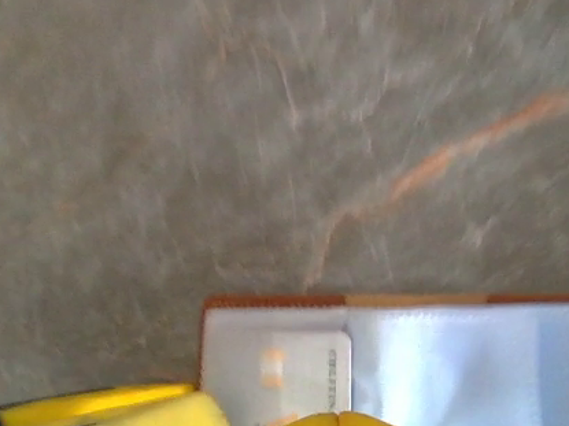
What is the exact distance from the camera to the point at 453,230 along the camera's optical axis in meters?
0.144

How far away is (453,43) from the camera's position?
0.154m

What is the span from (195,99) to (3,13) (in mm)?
216

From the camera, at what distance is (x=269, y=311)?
0.549ft

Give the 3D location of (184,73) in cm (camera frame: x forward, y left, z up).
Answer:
(23.4, 4.1, 5.9)

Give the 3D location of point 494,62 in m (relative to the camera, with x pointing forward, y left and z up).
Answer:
(0.145, -0.058, 0.042)

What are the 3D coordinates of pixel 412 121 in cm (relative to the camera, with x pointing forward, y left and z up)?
(15.8, -3.8, 2.7)

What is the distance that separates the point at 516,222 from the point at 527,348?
0.033 meters

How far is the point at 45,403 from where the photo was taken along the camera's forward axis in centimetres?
17.9

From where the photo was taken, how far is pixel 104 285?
24.3 cm

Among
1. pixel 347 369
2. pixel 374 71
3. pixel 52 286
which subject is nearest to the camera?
pixel 347 369

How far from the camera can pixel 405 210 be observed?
0.154 m

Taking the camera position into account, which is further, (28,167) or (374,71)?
(28,167)

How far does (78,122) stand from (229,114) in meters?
0.109

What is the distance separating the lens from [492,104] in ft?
0.469

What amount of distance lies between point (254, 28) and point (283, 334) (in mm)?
119

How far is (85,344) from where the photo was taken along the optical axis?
244 mm

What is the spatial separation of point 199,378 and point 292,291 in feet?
0.169

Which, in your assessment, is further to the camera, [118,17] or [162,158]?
[118,17]

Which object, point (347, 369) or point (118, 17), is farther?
point (118, 17)

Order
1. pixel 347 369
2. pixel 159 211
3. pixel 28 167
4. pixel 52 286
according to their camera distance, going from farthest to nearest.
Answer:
1. pixel 28 167
2. pixel 52 286
3. pixel 159 211
4. pixel 347 369

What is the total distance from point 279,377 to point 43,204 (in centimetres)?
18.8

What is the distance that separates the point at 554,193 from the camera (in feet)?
0.420
